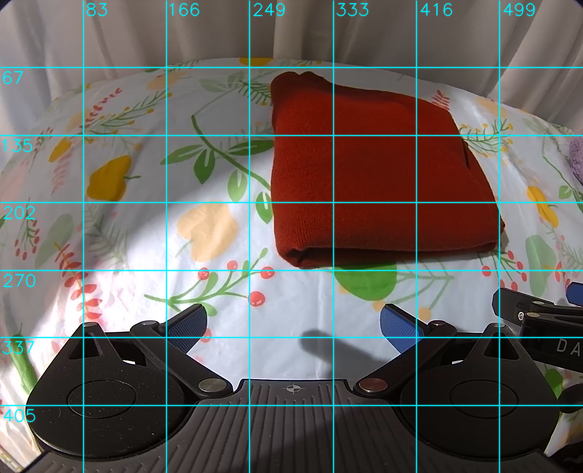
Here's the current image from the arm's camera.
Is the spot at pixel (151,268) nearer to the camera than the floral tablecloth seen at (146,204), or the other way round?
the spot at pixel (151,268)
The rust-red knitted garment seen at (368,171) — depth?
around 21.8 cm
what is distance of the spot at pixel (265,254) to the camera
around 23.5 cm
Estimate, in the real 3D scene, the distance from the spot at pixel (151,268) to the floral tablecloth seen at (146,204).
around 7.9 cm
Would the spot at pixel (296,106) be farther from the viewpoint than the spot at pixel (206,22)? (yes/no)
no
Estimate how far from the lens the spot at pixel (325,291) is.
around 22.0 cm
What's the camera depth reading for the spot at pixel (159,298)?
around 21.5 cm
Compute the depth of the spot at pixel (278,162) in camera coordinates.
around 22.7 cm
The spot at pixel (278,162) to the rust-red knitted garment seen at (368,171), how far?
around 7.6 cm
